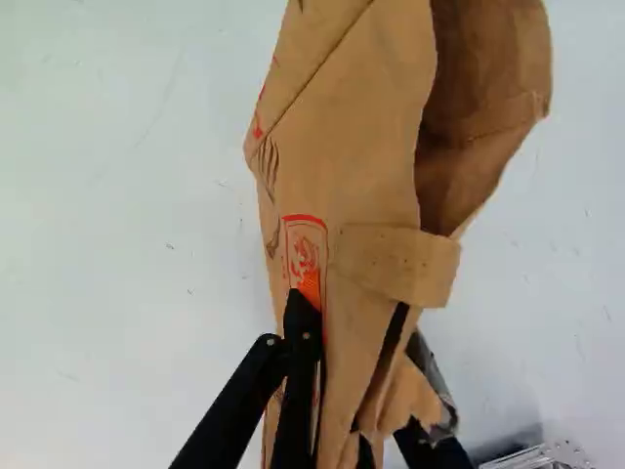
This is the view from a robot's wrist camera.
[INFO] the point at (x=528, y=319) range from camera (m): 0.45
[INFO] viewer distance to the point at (x=67, y=87) (m): 0.40
[INFO] camera proximity the point at (x=133, y=406) vs the point at (x=517, y=260): point at (x=517, y=260)
[INFO] range to the point at (x=131, y=164) (m): 0.42
[INFO] the point at (x=153, y=20) depth (from camera) (m): 0.38
[INFO] camera depth of the point at (x=222, y=286) (m): 0.45
